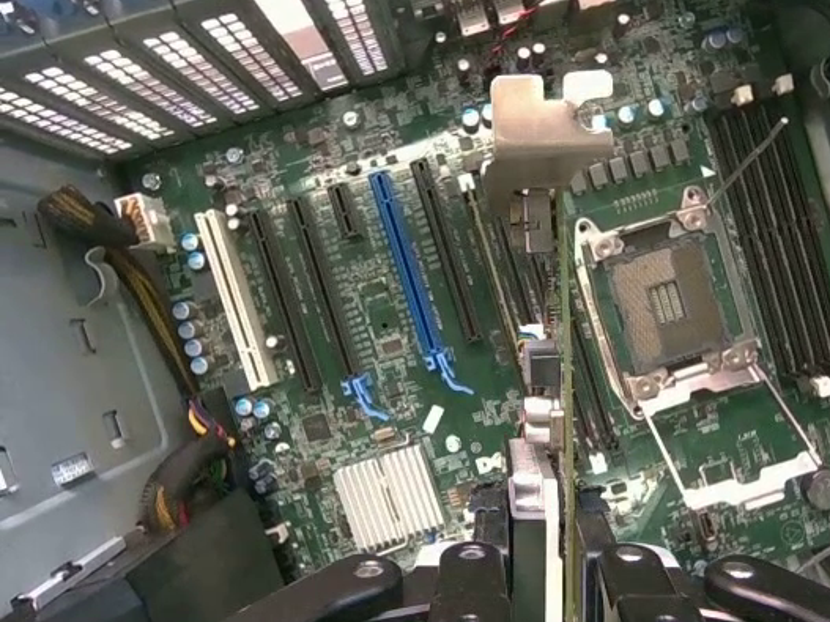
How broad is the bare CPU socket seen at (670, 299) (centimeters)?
Somewhere near 7.6 centimeters.
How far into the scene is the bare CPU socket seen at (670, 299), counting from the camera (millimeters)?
304 millimeters from the camera.
